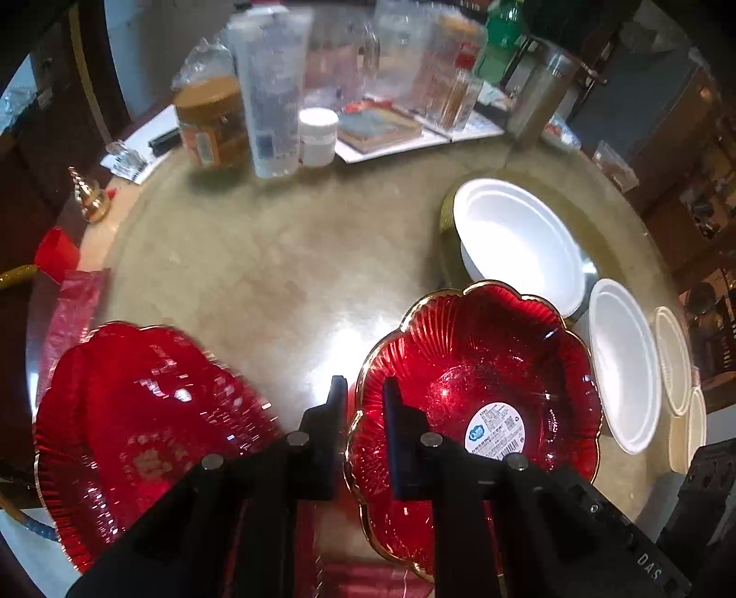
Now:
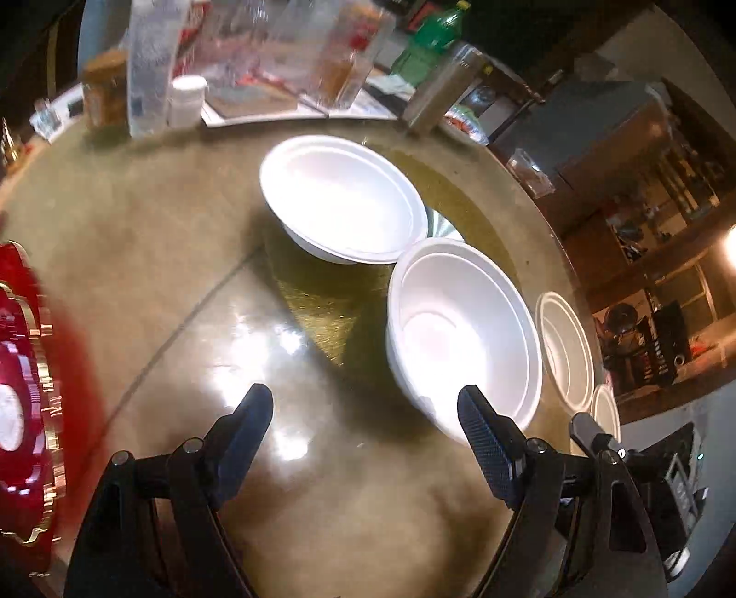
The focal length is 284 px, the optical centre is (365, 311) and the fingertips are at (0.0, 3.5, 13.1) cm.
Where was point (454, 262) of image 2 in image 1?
[605, 298]
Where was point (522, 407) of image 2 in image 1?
[645, 426]
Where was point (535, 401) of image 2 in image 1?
[655, 419]
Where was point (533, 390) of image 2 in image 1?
[654, 410]
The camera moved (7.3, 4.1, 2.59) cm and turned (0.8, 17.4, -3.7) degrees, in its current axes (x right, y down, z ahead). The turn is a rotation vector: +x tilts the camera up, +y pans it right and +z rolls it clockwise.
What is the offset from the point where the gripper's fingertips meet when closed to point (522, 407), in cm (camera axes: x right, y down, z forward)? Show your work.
Same point in image 1: (645, 426)
Lens distortion: too large to triangulate
Depth: about 17.3 cm
Right of the camera: about 11.3 cm
Down from the camera: about 6.9 cm
From the fingertips = (right, down, depth) - fingertips = (11.3, 6.9, 17.3) - (0.0, 3.5, 13.1) = (11.3, 3.4, 4.2) cm
Between the fingers? no
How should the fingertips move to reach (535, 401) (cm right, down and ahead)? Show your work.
Same point in image 1: (655, 419)
Lens distortion: too large to triangulate
Depth: about 17.2 cm
Right of the camera: about 12.4 cm
Down from the camera: about 6.6 cm
From the fingertips = (right, down, depth) - fingertips = (12.4, 6.6, 17.2) - (0.0, 3.5, 13.1) = (12.4, 3.1, 4.1) cm
Between the fingers? no
